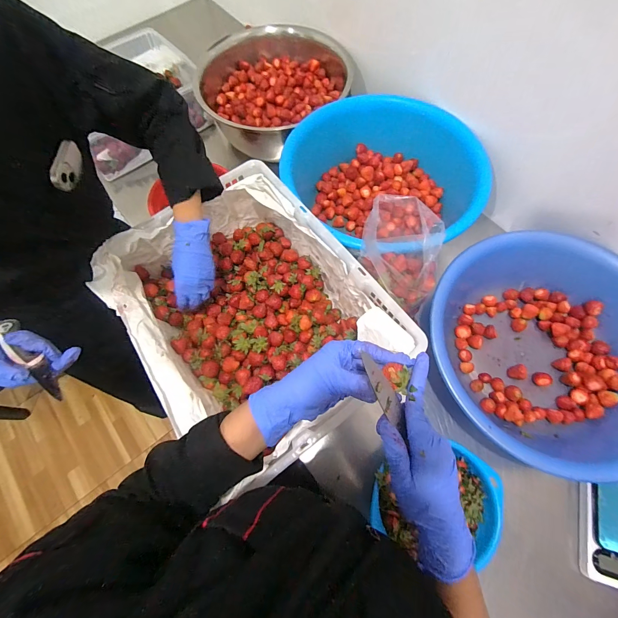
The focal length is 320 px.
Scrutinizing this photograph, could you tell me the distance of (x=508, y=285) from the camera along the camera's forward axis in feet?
2.178

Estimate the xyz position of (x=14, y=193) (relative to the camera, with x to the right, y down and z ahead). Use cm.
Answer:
(-39.0, -15.4, 43.1)

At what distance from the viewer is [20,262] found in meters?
0.463

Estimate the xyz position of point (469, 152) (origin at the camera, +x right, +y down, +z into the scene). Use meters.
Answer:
(0.329, -0.320, 0.645)

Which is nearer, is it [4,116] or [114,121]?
[4,116]

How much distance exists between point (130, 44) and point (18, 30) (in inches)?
26.21

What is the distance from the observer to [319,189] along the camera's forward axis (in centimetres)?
75.1

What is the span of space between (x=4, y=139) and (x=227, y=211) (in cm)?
32.0

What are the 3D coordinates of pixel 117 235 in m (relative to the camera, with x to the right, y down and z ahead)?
(-0.333, -0.128, 0.561)

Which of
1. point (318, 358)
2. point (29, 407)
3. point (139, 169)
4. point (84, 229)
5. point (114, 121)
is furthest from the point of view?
point (29, 407)

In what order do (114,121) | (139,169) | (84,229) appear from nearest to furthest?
1. (114,121)
2. (84,229)
3. (139,169)

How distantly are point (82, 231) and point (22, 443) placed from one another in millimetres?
1233

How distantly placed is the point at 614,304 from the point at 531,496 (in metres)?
0.387

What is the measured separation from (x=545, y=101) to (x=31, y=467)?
6.439 feet

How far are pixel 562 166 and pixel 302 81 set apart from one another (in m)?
0.645

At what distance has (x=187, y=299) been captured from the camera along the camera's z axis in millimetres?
552

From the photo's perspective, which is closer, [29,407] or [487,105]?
[487,105]

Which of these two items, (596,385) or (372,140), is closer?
(596,385)

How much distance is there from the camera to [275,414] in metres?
0.308

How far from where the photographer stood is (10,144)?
416 millimetres

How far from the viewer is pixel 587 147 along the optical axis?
60.6 centimetres

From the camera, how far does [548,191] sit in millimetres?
678

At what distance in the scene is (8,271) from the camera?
0.450 meters
